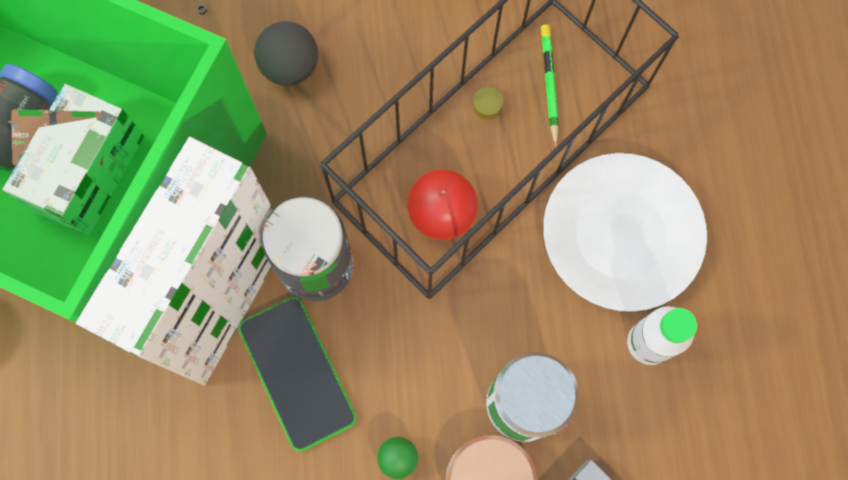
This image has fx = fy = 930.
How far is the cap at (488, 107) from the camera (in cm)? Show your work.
True size: about 3.5 cm
Endpoints: (488, 87), (488, 119)
Size in the image = 119 - 87 = 32 px
Distance = focal length * true size / size in the image = 930 * 3.5 / 32 = 101.7 cm
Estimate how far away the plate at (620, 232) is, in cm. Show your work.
True size: about 16.4 cm
Endpoints: (544, 232), (705, 232)
Size in the image = 705 - 544 = 161 px
Distance = focal length * true size / size in the image = 930 * 16.4 / 161 = 94.7 cm
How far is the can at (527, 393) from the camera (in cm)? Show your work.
True size: about 7.2 cm
Endpoints: (500, 373), (567, 424)
Size in the image = sqrt((567 - 500)^2 + (424 - 373)^2) = 84 px
Distance = focal length * true size / size in the image = 930 * 7.2 / 84 = 79.7 cm
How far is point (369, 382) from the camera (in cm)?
92.4
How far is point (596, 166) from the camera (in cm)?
96.3
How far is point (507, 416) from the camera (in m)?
0.81
